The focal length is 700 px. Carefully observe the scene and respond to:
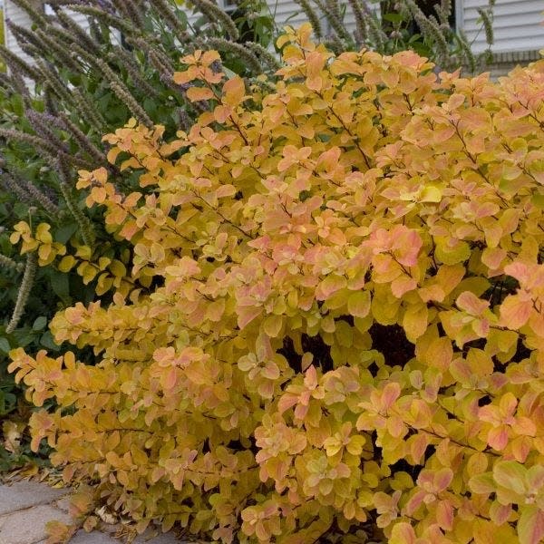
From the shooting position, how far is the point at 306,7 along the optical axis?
2.40m

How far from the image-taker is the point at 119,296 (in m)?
2.10

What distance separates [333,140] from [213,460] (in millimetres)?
998

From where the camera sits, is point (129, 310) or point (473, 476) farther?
point (129, 310)

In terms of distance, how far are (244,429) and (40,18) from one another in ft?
6.03

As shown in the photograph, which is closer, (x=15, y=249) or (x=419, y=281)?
(x=419, y=281)

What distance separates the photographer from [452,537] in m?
1.33

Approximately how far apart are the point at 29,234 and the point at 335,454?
1382mm

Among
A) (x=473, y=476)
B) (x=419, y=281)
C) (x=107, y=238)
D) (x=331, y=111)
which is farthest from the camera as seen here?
(x=107, y=238)

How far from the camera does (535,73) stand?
1.84 meters

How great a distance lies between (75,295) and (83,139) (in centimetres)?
64

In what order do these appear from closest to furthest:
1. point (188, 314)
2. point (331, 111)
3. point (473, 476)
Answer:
point (473, 476) < point (188, 314) < point (331, 111)

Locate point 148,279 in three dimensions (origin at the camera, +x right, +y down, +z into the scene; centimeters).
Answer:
(-42, 3, 238)

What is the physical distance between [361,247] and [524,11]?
6.49m

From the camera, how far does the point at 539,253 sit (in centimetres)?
164

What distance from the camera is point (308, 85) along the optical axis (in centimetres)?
186

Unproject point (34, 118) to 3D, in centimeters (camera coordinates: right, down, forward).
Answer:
(-82, -53, 242)

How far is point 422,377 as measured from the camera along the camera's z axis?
4.66 feet

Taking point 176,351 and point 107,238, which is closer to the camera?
point 176,351

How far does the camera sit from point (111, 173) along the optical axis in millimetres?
2555

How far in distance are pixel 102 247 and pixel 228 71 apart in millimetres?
788

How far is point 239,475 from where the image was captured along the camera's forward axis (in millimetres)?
1839

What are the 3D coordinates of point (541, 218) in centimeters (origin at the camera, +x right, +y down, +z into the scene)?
(57, -11, 148)
